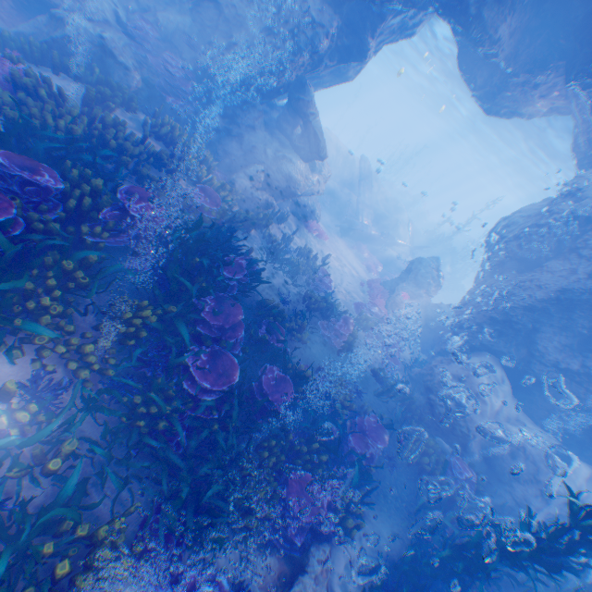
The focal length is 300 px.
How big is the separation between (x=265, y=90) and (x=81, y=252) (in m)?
11.1

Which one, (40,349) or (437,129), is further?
(437,129)

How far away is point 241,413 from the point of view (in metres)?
7.10

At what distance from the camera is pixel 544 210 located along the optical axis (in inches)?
484

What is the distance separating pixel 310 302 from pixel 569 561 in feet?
30.7

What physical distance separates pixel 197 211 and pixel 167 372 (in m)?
4.69

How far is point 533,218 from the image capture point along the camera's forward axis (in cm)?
1238

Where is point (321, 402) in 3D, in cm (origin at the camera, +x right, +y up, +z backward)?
(76, -321, -889)

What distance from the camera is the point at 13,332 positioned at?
14.7ft

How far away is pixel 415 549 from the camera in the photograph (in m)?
6.80

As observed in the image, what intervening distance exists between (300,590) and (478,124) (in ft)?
134

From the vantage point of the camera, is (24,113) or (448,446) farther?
(448,446)

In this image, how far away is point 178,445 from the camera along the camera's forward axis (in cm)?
562

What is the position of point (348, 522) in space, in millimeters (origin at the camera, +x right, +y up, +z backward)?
(1199, -5190, -6793)

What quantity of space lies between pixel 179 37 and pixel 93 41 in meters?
3.93

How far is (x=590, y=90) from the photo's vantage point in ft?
30.5

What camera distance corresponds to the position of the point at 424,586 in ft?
19.8

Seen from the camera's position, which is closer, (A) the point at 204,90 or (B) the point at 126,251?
(B) the point at 126,251

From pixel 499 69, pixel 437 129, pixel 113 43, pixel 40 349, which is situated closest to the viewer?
pixel 40 349

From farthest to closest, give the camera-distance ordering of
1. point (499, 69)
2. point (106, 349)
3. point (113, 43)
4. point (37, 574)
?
1. point (499, 69)
2. point (113, 43)
3. point (106, 349)
4. point (37, 574)

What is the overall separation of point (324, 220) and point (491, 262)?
478 inches

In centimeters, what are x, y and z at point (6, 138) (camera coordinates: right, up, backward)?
(-510, 278, -523)

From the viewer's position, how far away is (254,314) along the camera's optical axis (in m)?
8.99
